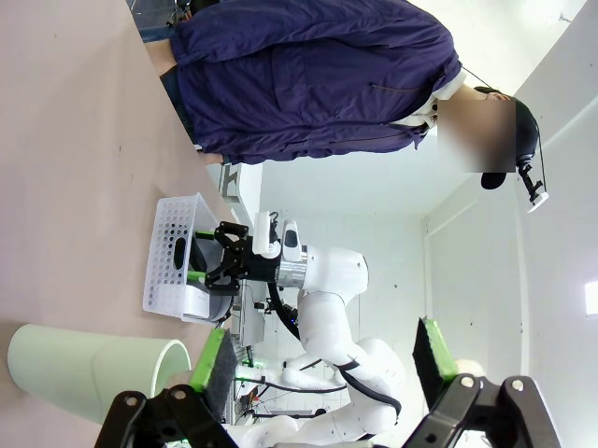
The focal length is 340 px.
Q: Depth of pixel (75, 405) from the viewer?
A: The camera is 0.20 metres from pixel (75, 405).
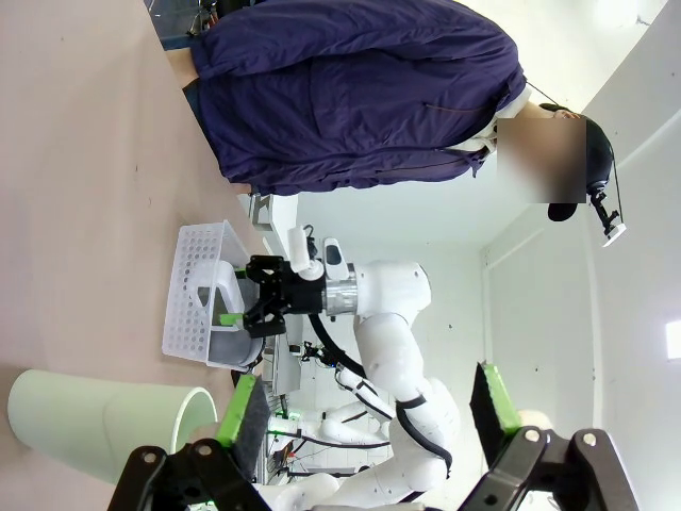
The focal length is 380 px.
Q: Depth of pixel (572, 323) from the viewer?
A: The camera is 2.40 metres from pixel (572, 323).
